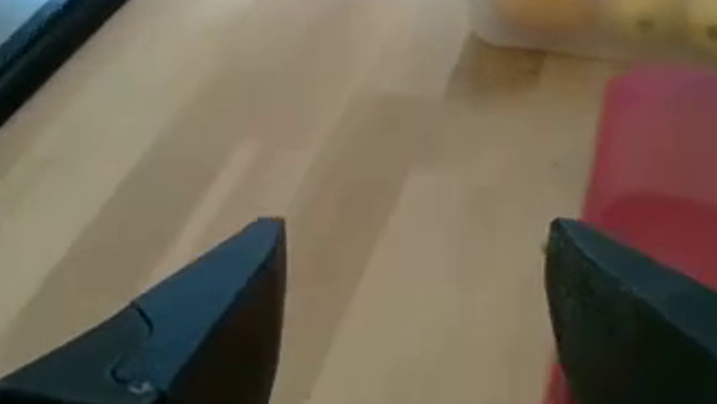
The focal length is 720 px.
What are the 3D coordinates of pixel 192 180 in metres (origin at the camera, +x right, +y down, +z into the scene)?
(-0.086, -0.011, 0.372)

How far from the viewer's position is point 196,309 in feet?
0.250

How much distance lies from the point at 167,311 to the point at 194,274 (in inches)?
0.41

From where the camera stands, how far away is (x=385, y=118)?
38.7 cm

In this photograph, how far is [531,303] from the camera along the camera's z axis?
30.4cm

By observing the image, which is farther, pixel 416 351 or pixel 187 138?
pixel 187 138

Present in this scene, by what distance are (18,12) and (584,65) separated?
220.4 cm

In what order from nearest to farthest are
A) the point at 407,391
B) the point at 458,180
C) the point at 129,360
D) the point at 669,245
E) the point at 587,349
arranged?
the point at 129,360
the point at 587,349
the point at 407,391
the point at 669,245
the point at 458,180

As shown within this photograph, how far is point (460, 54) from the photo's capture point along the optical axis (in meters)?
0.414

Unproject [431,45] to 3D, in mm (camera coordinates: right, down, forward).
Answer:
(44, -94, 423)

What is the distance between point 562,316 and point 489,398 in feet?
0.628

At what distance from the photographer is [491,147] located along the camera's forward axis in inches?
14.30

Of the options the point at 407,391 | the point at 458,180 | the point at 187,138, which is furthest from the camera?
the point at 187,138

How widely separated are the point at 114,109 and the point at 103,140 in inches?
1.02

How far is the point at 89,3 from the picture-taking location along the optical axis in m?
0.476

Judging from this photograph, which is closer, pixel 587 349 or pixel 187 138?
pixel 587 349

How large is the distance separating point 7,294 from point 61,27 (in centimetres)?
20.0

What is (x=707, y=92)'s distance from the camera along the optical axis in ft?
0.947

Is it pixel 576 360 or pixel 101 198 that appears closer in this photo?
pixel 576 360

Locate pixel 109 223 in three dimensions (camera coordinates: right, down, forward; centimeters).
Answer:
(-12.4, 1.0, 36.0)

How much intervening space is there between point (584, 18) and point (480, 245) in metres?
0.147

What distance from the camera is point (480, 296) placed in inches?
12.18

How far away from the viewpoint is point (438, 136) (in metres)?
0.374
